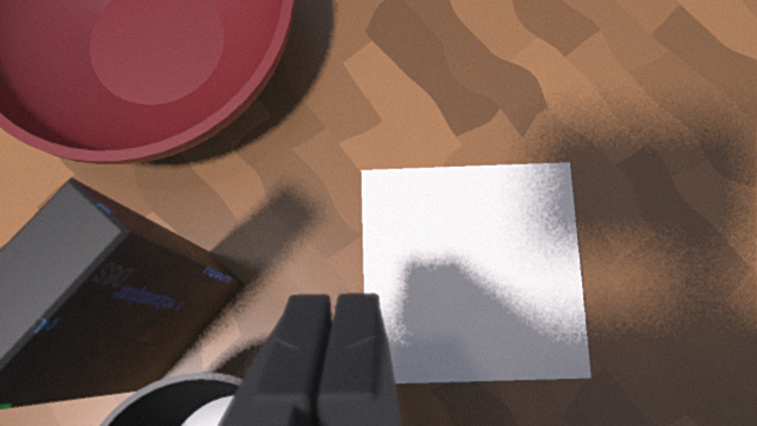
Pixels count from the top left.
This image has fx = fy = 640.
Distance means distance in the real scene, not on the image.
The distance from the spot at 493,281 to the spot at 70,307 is 0.10 m.
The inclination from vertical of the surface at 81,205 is 89°.
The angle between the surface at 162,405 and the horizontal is 81°.
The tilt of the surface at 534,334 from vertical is 90°.
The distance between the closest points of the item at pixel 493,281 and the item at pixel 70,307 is 0.03 m.
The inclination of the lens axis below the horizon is 77°.
